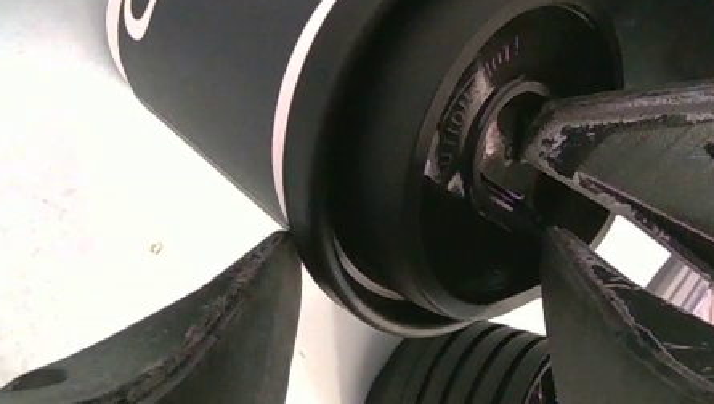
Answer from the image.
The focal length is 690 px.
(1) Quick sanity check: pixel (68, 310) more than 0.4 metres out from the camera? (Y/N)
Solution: N.
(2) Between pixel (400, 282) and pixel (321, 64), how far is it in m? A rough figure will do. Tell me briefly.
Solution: A string stretched from pixel (321, 64) to pixel (400, 282) would measure 0.04 metres.
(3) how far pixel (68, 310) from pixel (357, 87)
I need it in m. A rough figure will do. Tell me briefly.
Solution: Measured in 3D, the distance from pixel (68, 310) to pixel (357, 87) is 0.13 metres.
